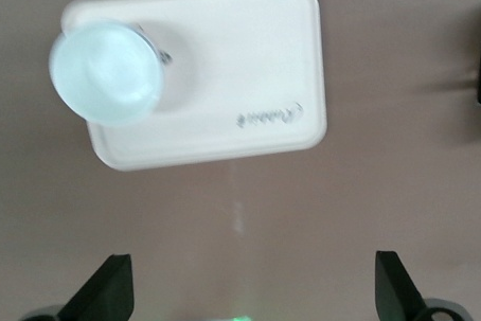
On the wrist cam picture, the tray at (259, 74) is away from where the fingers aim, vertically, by 6.9 cm up.
